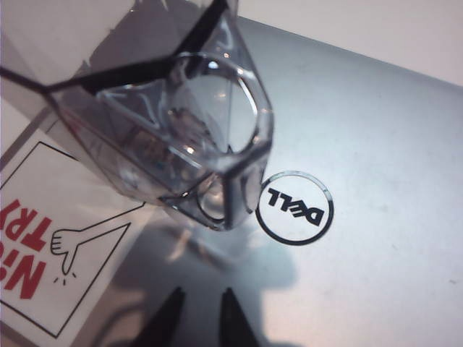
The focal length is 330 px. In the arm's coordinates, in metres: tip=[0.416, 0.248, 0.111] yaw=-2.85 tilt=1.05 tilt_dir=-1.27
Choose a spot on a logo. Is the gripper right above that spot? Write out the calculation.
Logo: at (294, 207)
Going straight down, the gripper lands at: (217, 318)
Gap right in the picture ≈ 0.037 m
Gap up in the picture ≈ 0.053 m
Picture right, in the arm's axes = (cos(yaw), sin(yaw)) = (cos(-2.85), sin(-2.85)) = (-0.958, -0.287)
Picture up, in the arm's axes = (-sin(yaw), cos(yaw)) = (0.287, -0.958)
Move = gap right × picture right + gap up × picture up = 0.037 × (-0.958, -0.287) + 0.053 × (0.287, -0.958) = (-0.020, -0.061) m
Target = tip + move = (0.416, 0.248) + (-0.020, -0.061) = (0.396, 0.187) m
Length of the move = √((-0.020)² + (-0.061)²) = 0.064 m
Lined up (within 0.02 m)? 0.064 ≥ 0.02, so no
